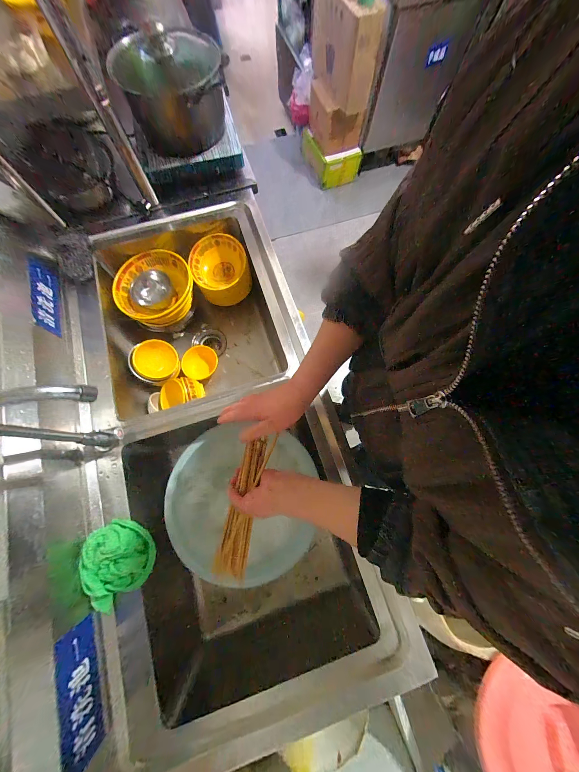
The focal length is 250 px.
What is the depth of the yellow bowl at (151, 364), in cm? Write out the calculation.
Endpoints: (127, 361), (180, 361)
Real size ≈ 15.2 cm
Apparent size = 180 - 127 = 53 px
Distance from the camera = focal length * real size / apparent size = 250 * 15.2 / 53 = 71.7 cm
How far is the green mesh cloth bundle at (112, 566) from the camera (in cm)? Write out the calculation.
Endpoints: (109, 522), (109, 614)
Real size ≈ 17.4 cm
Apparent size = 614 - 522 = 92 px
Distance from the camera = focal length * real size / apparent size = 250 * 17.4 / 92 = 47.3 cm
